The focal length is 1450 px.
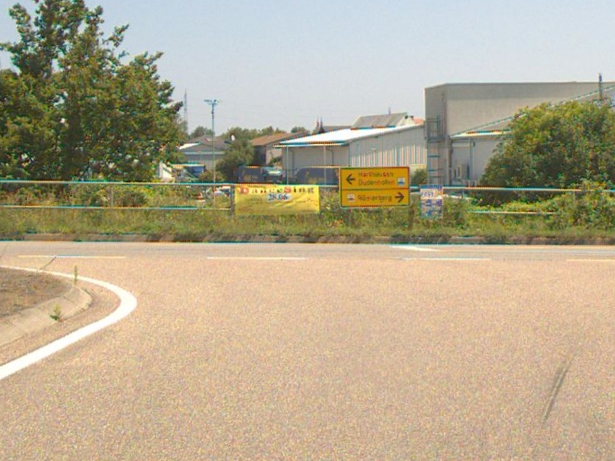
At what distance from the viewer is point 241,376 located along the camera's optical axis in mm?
9919

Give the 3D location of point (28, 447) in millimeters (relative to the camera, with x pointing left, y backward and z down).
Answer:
(1420, -7571, 1049)

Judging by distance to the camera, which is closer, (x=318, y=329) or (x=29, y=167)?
(x=318, y=329)

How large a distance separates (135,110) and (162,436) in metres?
32.6

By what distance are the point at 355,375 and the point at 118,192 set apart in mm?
28339

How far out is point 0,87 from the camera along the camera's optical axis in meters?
38.4

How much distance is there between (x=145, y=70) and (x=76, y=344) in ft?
97.4

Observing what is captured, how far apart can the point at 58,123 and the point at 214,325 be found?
25.7 m

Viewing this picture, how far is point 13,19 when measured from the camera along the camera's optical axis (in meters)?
39.7

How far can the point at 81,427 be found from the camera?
8056mm

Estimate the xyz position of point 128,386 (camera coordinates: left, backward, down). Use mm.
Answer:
(1148, -9476, 951)

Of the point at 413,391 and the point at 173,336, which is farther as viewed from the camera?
the point at 173,336

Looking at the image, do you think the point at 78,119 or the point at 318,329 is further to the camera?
the point at 78,119

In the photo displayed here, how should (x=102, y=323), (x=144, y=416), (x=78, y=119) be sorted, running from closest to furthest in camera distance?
1. (x=144, y=416)
2. (x=102, y=323)
3. (x=78, y=119)

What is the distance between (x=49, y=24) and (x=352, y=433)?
108ft

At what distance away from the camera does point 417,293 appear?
1631 centimetres

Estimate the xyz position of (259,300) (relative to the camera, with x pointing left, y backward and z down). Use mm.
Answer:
(501, -15245, 694)

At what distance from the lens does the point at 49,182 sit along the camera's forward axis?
36249mm

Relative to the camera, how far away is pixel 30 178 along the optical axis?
39.7 m

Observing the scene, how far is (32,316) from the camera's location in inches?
501

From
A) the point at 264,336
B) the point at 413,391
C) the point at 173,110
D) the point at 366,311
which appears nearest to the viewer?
the point at 413,391

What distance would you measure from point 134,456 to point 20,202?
30450 millimetres

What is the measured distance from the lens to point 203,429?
26.1ft
